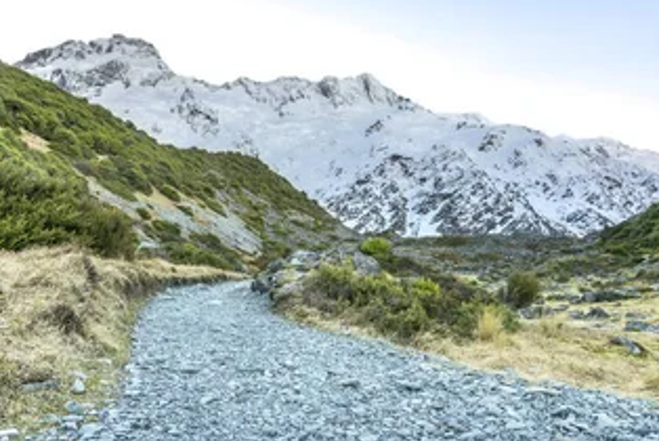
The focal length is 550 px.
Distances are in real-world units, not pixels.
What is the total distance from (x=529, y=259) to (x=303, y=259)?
54.9 m

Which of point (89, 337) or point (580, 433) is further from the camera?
point (89, 337)

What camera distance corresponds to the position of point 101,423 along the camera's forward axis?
18.9 ft

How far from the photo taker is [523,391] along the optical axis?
7750 mm

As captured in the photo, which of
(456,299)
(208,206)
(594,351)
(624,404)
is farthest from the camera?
(208,206)

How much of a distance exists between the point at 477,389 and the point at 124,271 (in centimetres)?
1248

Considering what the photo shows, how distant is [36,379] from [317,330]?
7910mm

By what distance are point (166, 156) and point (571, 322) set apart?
50456 millimetres

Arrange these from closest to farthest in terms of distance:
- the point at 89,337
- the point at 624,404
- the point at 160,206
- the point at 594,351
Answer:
the point at 624,404, the point at 89,337, the point at 594,351, the point at 160,206

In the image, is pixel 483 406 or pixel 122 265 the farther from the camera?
pixel 122 265

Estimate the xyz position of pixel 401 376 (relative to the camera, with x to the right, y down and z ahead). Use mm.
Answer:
(1155, 2549, 8655)

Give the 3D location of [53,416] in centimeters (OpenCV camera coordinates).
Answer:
(-304, 217, 572)

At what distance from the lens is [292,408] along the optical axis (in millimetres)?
6815

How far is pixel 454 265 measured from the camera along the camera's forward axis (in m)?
63.1

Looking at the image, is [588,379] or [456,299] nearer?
[588,379]

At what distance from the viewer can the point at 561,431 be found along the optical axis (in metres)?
6.16

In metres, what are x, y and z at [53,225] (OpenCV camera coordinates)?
(-8.36, 0.22, 16.37)

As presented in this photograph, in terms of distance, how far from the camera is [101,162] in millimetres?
39213

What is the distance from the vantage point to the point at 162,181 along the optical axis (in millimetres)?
45771

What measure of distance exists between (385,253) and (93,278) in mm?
18964

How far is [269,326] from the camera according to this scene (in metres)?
13.7

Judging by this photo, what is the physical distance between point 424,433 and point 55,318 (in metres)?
6.40

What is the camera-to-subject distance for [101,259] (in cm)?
1743
